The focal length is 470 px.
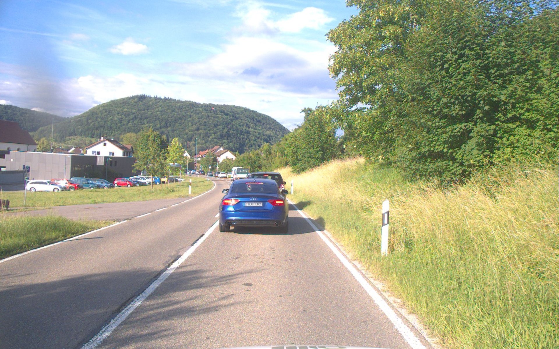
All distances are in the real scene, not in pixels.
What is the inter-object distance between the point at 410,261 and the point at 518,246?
173cm

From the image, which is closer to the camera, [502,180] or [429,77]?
[502,180]

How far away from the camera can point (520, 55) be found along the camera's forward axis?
47.7 feet

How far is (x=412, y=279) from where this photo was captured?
21.8ft

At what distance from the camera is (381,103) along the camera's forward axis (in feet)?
72.0

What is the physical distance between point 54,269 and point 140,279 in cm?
166

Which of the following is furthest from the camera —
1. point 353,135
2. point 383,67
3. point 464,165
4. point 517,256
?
point 353,135

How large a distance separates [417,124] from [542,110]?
18.8 feet

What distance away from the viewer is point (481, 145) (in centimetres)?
1613

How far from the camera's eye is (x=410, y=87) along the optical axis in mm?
19191

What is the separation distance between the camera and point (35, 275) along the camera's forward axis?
6.88 meters

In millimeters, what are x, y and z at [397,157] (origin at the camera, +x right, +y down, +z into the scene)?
(4888, -578, 20209)

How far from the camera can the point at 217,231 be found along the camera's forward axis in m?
12.6

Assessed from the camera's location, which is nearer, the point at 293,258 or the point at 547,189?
the point at 293,258

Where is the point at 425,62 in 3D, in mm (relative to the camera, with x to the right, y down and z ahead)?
(5199, -3814, 17259)

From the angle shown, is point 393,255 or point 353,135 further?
point 353,135

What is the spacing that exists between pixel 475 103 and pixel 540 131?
2.44m

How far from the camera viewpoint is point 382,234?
32.5 ft

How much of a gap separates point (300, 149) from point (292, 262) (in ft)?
181

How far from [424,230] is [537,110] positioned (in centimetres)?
847

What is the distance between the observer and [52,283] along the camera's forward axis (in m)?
6.39

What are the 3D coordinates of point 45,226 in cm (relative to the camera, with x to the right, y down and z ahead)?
(-552, 122, 1087)

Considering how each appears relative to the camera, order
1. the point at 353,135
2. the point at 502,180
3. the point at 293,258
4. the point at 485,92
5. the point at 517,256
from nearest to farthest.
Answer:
1. the point at 517,256
2. the point at 293,258
3. the point at 502,180
4. the point at 485,92
5. the point at 353,135
